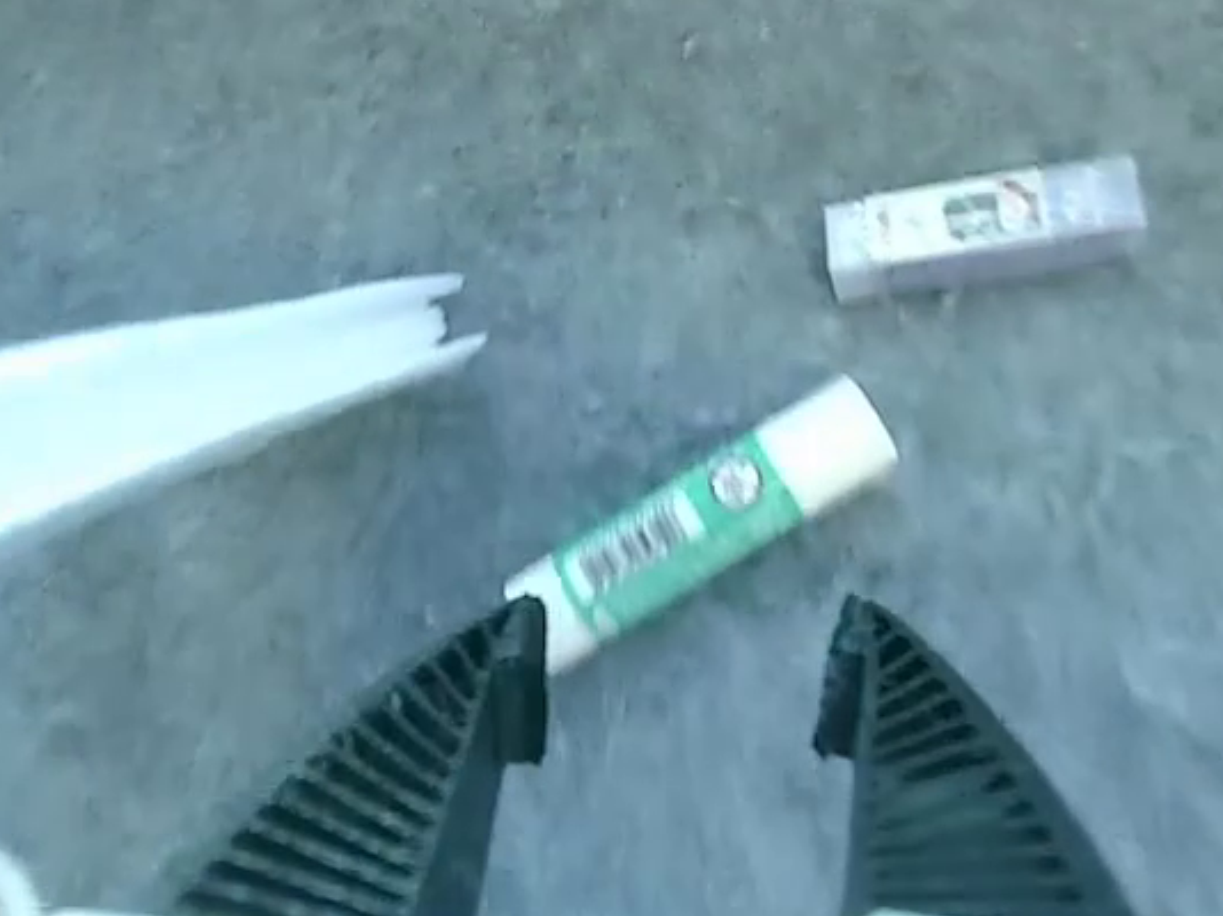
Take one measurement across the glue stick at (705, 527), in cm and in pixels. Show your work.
Real span ≈ 2.0 cm
Endpoints: (674, 476), (729, 567)
Apparent span = √((729 − 674)² + (567 − 476)²) = 106 px
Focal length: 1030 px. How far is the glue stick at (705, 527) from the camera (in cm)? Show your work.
Distance = focal length × real span ÷ apparent span = 1030 × 2.0 ÷ 106 = 19.4 cm
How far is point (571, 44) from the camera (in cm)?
26.2
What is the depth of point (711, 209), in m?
0.235
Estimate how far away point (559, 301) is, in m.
0.240
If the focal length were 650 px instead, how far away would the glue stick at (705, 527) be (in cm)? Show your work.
Distance = focal length × real span ÷ apparent span = 650 × 2.0 ÷ 106 = 12.3 cm
